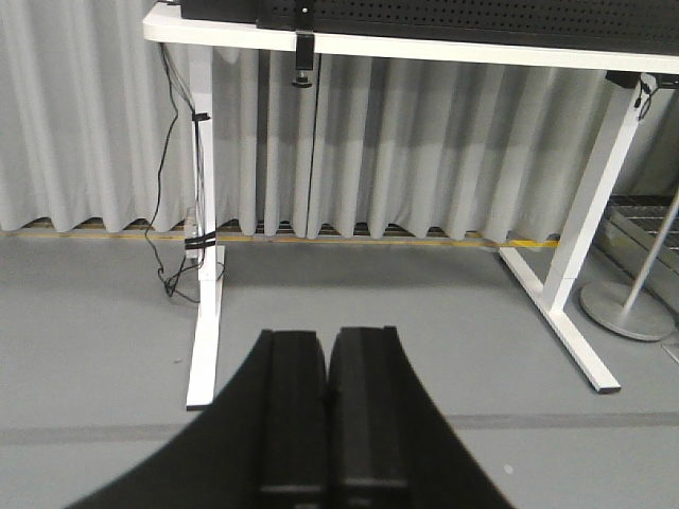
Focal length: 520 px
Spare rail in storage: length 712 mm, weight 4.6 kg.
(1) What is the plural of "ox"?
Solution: oxen
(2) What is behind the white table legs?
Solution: a pleated grey curtain
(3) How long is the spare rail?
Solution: 712 mm
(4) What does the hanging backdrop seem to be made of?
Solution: fabric
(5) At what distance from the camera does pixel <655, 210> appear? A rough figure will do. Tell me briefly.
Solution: The camera's distance to pixel <655, 210> comes out to 2.0 meters.
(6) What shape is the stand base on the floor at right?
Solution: round
